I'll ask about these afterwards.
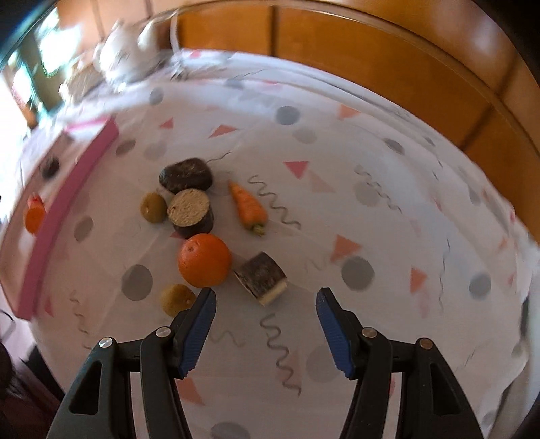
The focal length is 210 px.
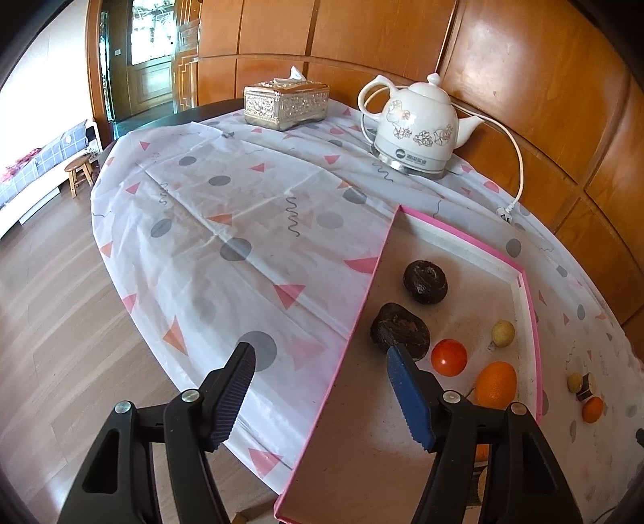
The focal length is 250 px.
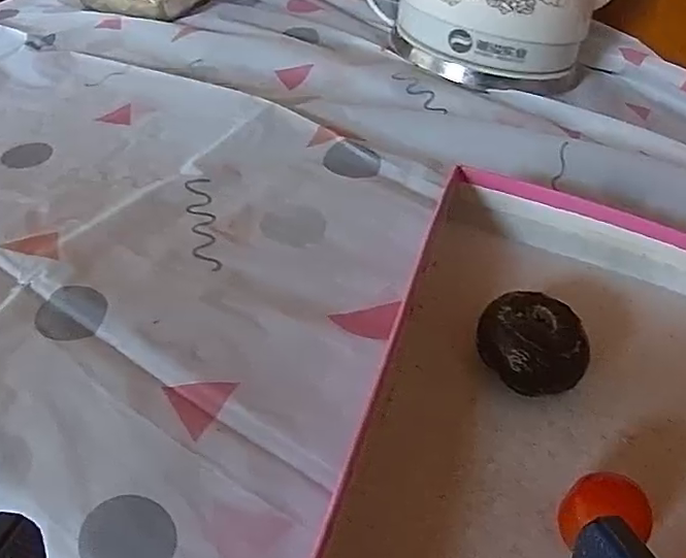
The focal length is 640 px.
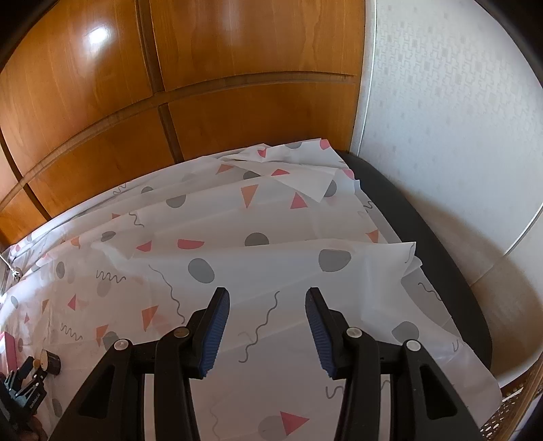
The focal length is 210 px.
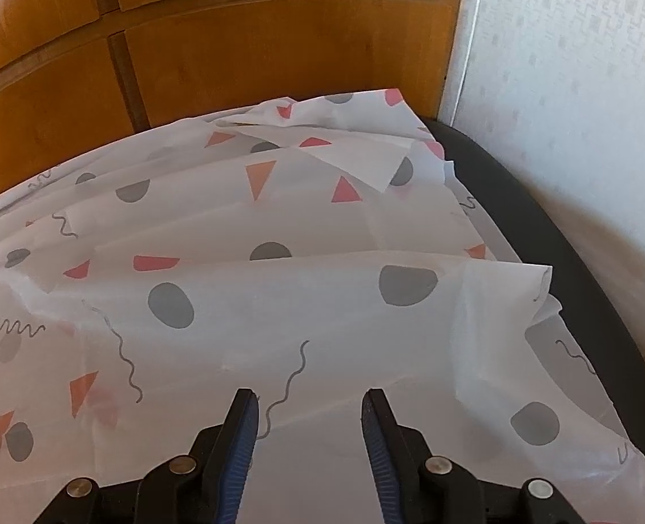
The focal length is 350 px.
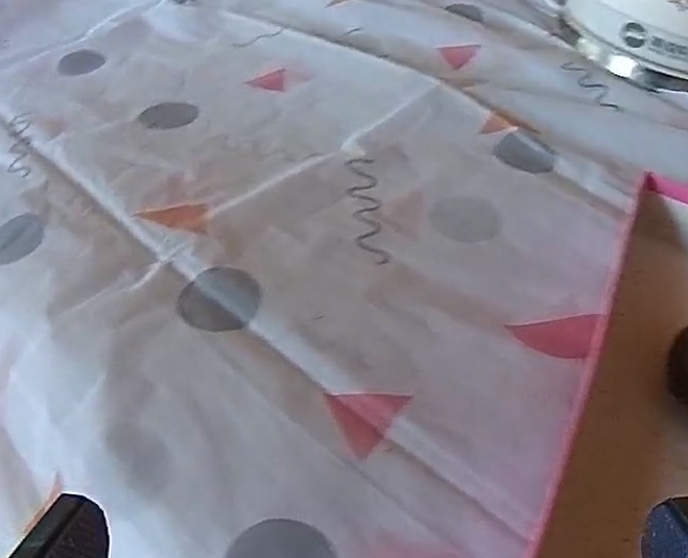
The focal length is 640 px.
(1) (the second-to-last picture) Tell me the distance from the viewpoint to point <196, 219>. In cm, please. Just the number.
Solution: 25.8
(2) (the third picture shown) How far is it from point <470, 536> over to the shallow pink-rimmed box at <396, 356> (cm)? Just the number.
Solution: 6.3
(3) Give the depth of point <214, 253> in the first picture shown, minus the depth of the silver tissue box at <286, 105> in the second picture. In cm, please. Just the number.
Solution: -26.0
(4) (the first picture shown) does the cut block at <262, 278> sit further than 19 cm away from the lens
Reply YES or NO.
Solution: NO
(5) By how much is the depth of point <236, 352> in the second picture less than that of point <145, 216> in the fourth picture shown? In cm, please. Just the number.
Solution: 15.7
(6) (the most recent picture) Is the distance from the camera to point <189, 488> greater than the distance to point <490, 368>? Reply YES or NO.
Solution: NO
